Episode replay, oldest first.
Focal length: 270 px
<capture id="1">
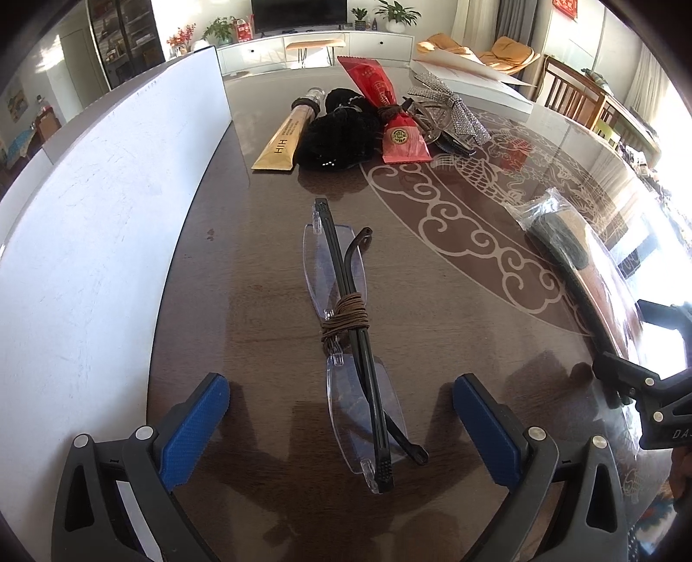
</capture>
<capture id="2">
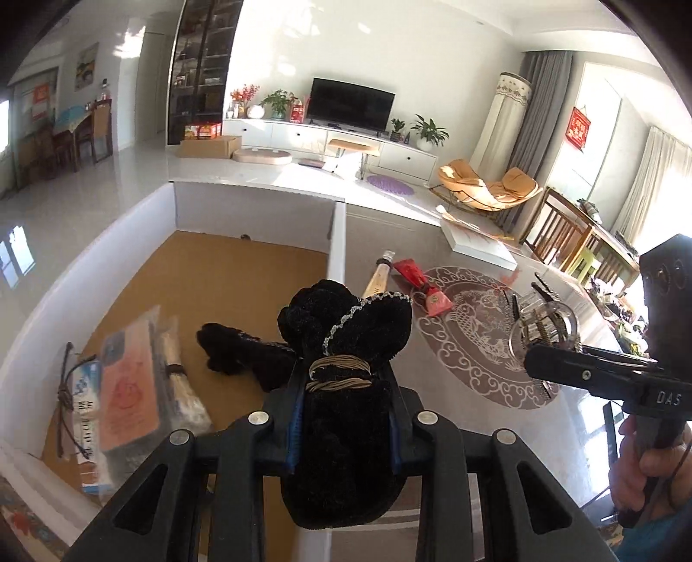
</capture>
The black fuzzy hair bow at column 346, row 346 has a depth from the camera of 10.4 cm.
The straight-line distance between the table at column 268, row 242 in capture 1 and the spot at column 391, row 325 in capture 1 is 8.5 cm.
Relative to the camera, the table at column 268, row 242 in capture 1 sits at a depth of 15.1 cm.
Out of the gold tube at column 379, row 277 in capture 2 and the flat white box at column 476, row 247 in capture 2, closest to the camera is the gold tube.
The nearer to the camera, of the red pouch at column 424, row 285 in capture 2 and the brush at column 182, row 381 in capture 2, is the brush.
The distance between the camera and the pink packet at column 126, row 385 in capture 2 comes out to 17.6 cm.
